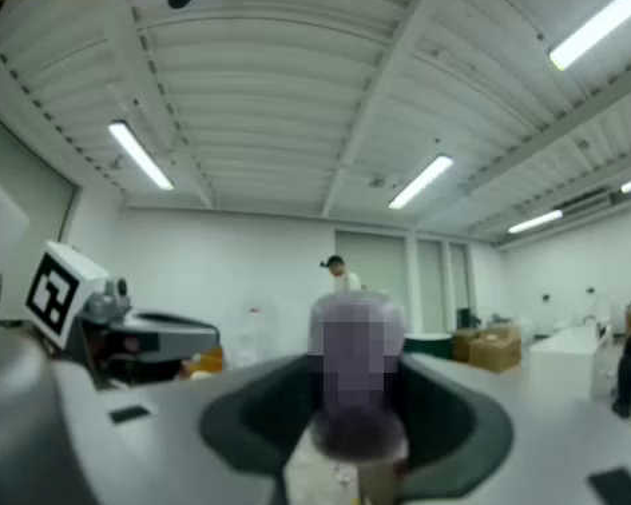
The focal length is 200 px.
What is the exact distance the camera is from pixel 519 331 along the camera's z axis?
84.06 inches

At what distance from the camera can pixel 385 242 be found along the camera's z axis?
394.6 cm

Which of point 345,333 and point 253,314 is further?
point 253,314

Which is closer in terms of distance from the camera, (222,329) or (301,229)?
(222,329)

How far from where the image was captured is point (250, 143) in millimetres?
2182

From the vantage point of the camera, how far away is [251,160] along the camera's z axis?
2.489 metres

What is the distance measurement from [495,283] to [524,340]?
163.6cm

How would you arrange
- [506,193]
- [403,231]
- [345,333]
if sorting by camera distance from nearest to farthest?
[345,333]
[506,193]
[403,231]

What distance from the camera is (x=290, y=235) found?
141.18 inches

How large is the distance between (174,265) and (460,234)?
588.8 cm

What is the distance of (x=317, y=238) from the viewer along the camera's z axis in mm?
3637

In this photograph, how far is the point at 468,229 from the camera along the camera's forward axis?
396.4cm

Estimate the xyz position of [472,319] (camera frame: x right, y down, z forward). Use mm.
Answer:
(3432, 1532, 3456)

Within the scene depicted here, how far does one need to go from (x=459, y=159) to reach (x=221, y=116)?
109.29 inches

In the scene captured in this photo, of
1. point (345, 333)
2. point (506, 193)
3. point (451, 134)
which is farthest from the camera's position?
point (506, 193)

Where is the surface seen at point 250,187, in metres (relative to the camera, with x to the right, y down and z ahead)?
(-1.045, -1.019, 3.129)

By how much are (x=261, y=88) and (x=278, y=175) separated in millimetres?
1359

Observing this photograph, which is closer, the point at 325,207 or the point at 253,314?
the point at 253,314

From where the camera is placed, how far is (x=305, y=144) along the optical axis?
2.167 metres

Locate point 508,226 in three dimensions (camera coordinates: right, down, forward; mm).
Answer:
(4482, -658, 3360)

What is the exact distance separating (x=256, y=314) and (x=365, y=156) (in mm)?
2643

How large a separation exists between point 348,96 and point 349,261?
2740mm

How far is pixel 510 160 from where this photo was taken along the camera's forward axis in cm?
161.5
